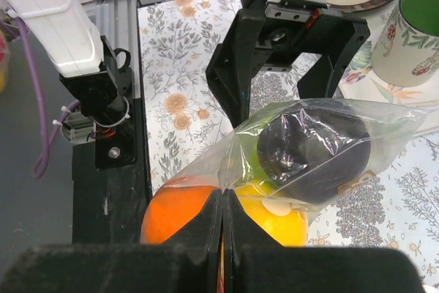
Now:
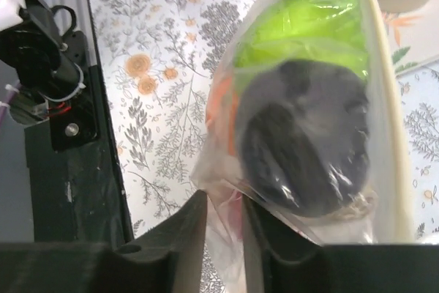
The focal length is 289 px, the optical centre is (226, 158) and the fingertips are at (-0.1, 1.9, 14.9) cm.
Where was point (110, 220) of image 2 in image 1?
[138, 234]
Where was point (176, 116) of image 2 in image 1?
[204, 152]
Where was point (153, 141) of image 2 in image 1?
[182, 170]
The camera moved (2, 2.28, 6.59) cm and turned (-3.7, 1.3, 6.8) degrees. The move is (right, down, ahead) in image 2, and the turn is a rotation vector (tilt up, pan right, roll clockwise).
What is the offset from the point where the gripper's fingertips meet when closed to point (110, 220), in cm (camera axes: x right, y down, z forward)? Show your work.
Match in image 1: (138, 234)
Lens distortion: small
Corrected for the turn = (138, 234) rotated by (3.7, -1.3, -6.8) degrees = (141, 225)
Shift in x = 141 − 110 = 31 px
Pixels from centre = 141 − 226 = -85 px
Depth = (focal length × move right − pixels from centre × move ahead) ÷ shift = (289 × 2 − (-85) × 6.59) ÷ 31 = (578 − (-560.15)) ÷ 31 = 1138.15 ÷ 31 = 36.7 cm
Right of the camera = (x − centre x) × depth ÷ focal length = (110 − 226) × 36.7 ÷ 289 = -14.7 cm
Down from the camera = (y − centre y) × depth ÷ focal length = (220 − 158) × 36.7 ÷ 289 = 7.9 cm
From the fingertips = (right, down, depth) − fingertips = (-14.7, 7.9, 36.7) − (-0.1, 1.9, 14.9) = (-14.6, 6.0, 21.8) cm
If I closed now, would that point be between the fingertips? no
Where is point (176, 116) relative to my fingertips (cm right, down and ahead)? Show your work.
Match in image 1: (204, 152)
Lens distortion: small
Corrected for the turn = (204, 152) rotated by (3.7, -1.3, -6.8) degrees = (196, 136)
Shift in x = 196 − 176 = 20 px
Pixels from centre = 196 − 226 = -30 px
Depth = (focal length × move right − pixels from centre × move ahead) ÷ shift = (289 × 2 − (-30) × 6.59) ÷ 20 = (578 − (-197.7)) ÷ 20 = 775.7 ÷ 20 = 38.8 cm
Right of the camera = (x − centre x) × depth ÷ focal length = (176 − 226) × 38.8 ÷ 289 = -6.7 cm
Down from the camera = (y − centre y) × depth ÷ focal length = (116 − 158) × 38.8 ÷ 289 = -5.6 cm
From the fingertips = (right, down, depth) − fingertips = (-6.7, -5.6, 38.8) − (-0.1, 1.9, 14.9) = (-6.6, -7.5, 23.9) cm
If I closed now, would that point be between the fingertips? no
